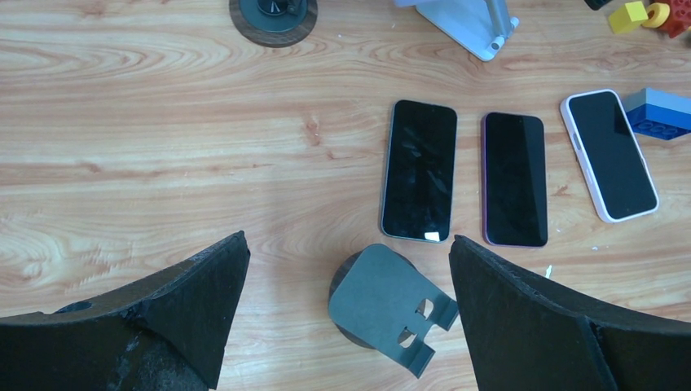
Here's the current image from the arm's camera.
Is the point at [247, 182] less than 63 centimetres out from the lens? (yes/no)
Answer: yes
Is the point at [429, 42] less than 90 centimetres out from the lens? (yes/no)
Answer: yes
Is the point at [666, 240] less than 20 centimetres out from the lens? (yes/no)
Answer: no
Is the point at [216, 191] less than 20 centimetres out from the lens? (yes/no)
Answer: no
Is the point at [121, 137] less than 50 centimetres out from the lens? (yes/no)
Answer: yes
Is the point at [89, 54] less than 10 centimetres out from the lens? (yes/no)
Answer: no
